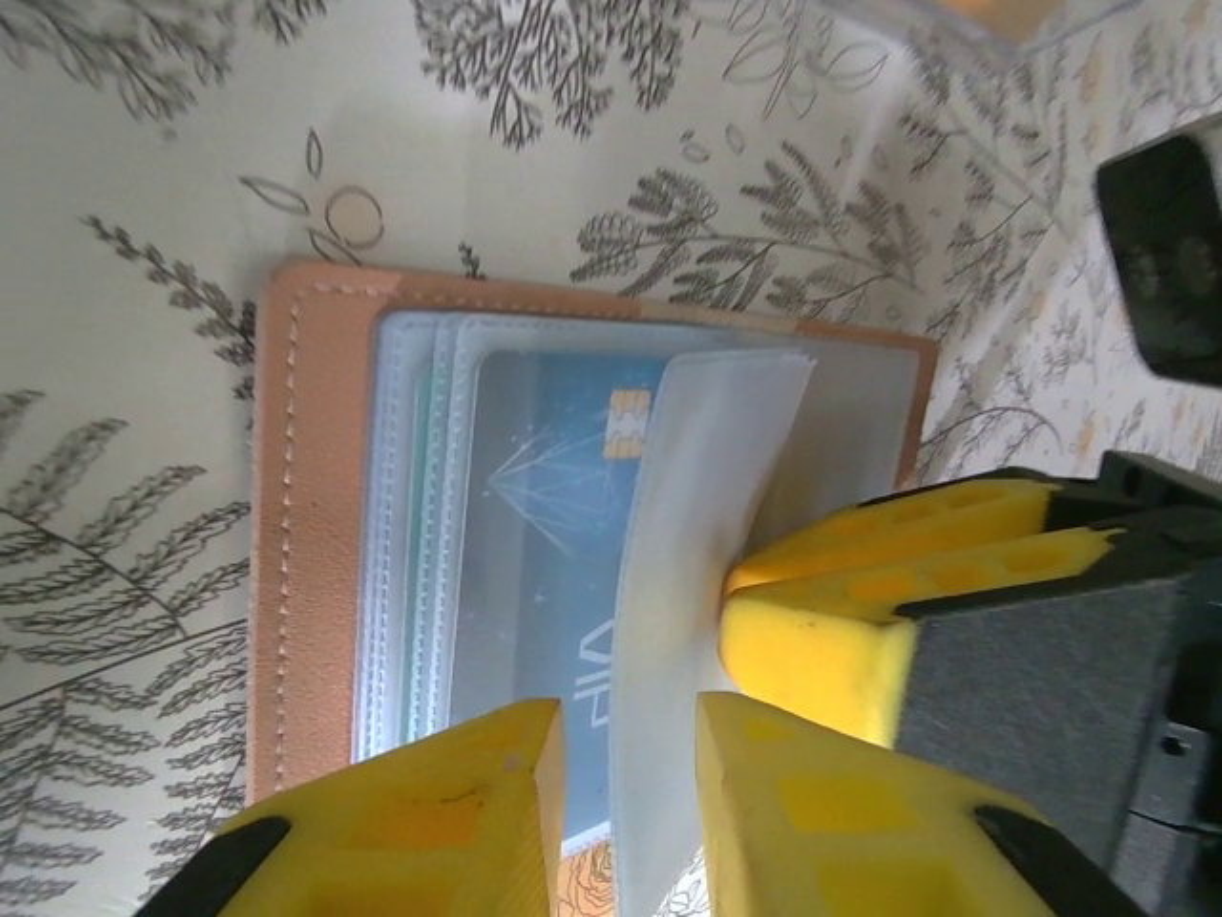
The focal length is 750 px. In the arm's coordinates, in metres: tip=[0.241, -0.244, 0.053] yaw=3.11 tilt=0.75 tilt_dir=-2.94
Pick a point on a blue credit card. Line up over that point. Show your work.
Blue credit card: at (562, 419)
Going straight down, the gripper lands at: (491, 635)
Error right in the picture ~ 0.014 m
Error up in the picture ~ 0.033 m
Picture right, in the arm's axes = (cos(yaw), sin(yaw)) = (cos(3.11), sin(3.11)) = (-1.000, 0.032)
Picture up, in the arm's axes = (-sin(yaw), cos(yaw)) = (-0.032, -1.000)
Move = error right * picture right + error up * picture up = 0.014 * (-1.000, 0.032) + 0.033 * (-0.032, -1.000) = (-0.015, -0.033) m
Target = tip + move = (0.241, -0.244) + (-0.015, -0.033) = (0.226, -0.277) m
Distance to move = sqrt((-0.015)**2 + (-0.033)**2) = 0.036 m
Lined up before the move (within 0.02 m)? 0.036 >= 0.02, so no
